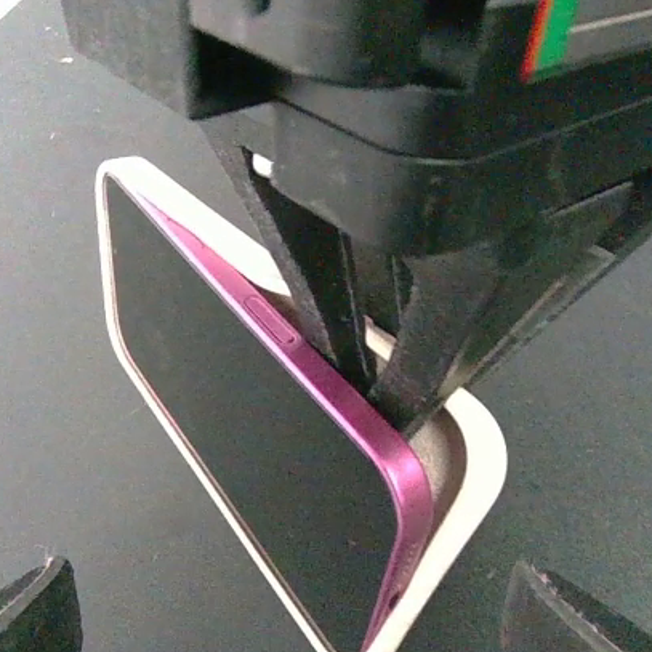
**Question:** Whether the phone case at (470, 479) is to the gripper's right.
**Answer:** yes

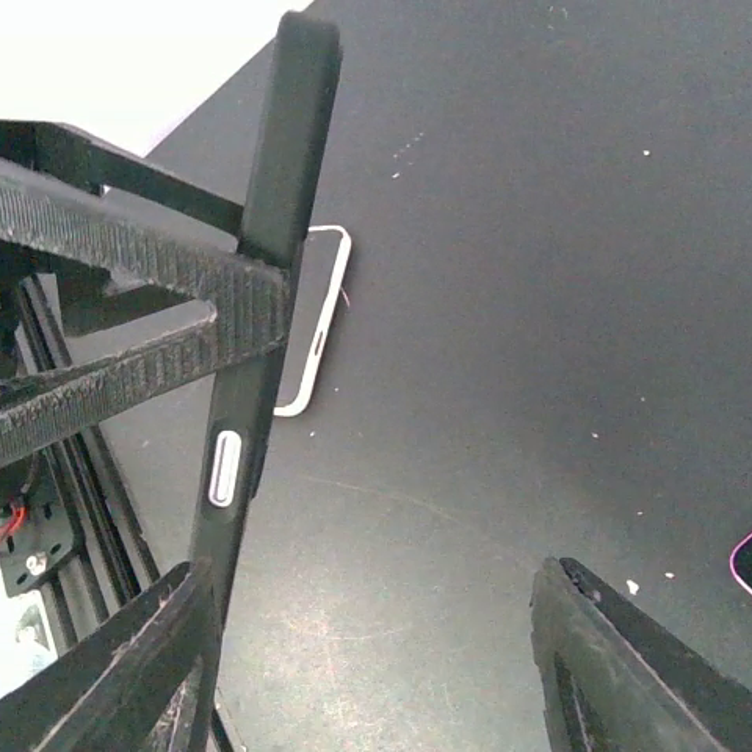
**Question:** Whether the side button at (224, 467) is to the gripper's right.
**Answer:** no

